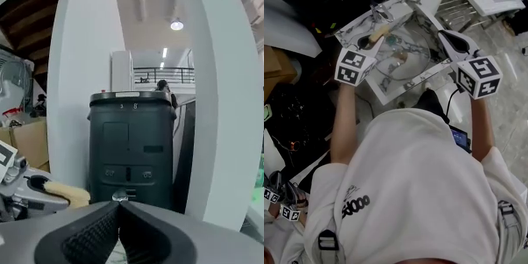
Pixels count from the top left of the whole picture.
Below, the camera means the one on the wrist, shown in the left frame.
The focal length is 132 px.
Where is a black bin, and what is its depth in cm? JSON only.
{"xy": [132, 146], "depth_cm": 77.0}
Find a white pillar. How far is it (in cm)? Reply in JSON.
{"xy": [220, 95], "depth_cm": 37.6}
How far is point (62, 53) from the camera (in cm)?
71.4
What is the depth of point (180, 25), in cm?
379.2
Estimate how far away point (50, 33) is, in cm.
142.8
